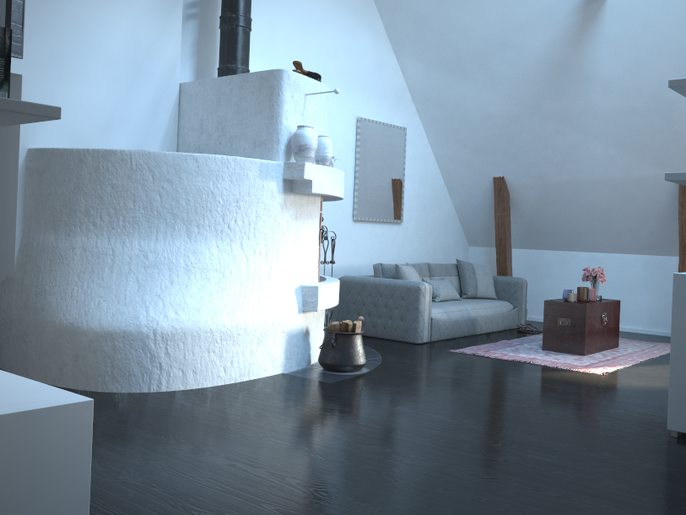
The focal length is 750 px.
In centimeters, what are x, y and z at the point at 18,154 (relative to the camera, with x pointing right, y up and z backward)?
(-232, 74, -529)

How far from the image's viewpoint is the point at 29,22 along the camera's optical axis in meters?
5.29

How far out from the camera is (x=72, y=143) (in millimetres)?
5617

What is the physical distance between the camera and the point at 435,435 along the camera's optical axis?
4.10m

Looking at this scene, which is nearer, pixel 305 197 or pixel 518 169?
pixel 305 197

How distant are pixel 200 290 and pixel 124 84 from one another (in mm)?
1969

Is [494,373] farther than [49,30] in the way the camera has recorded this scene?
Yes

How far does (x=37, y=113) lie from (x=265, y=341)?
11.3 feet

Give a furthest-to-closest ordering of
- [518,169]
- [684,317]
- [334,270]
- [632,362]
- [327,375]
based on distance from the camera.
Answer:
[518,169]
[334,270]
[632,362]
[327,375]
[684,317]

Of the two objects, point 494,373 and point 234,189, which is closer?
point 234,189

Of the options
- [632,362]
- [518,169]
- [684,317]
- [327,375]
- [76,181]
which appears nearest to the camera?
[684,317]

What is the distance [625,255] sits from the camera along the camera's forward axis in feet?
30.6

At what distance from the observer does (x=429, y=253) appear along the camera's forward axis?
991cm

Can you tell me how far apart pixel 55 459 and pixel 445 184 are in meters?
8.29

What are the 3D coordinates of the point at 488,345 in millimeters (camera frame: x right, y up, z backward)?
(1456, -878, -7545)

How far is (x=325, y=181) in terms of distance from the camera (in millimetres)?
5874

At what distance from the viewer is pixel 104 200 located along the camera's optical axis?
16.9 ft

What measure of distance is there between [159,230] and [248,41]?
2247 millimetres

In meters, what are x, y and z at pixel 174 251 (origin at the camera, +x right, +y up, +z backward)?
(-1.17, 0.04, -5.15)

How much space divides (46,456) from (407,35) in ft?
24.4

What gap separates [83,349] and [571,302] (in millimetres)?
4627

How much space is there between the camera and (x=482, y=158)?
948cm

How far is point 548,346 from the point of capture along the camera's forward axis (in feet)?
24.2
